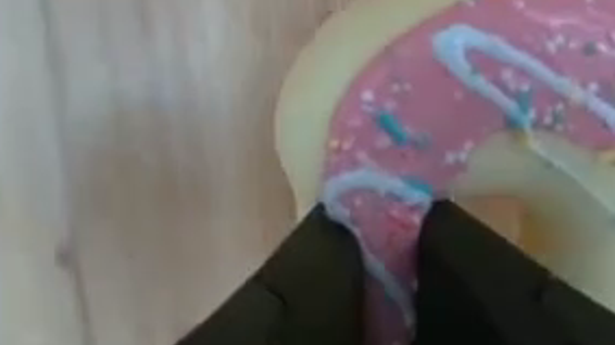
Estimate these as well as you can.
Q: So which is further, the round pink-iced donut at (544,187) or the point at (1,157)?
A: From the camera's viewpoint, the farther of the round pink-iced donut at (544,187) and the point at (1,157) is the point at (1,157).
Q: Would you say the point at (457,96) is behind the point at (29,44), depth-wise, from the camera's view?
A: Nope.
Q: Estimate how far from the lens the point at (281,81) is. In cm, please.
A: From the viewpoint of this photo, the point at (281,81) is 14.7 cm away.
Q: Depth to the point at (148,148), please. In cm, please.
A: The camera's distance to the point at (148,148) comes out to 15.0 cm.
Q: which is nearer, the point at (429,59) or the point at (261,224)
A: Between the point at (429,59) and the point at (261,224), the lens is nearest to the point at (429,59).
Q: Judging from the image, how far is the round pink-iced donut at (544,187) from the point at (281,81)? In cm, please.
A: A string stretched from the round pink-iced donut at (544,187) to the point at (281,81) would measure 6.5 cm.
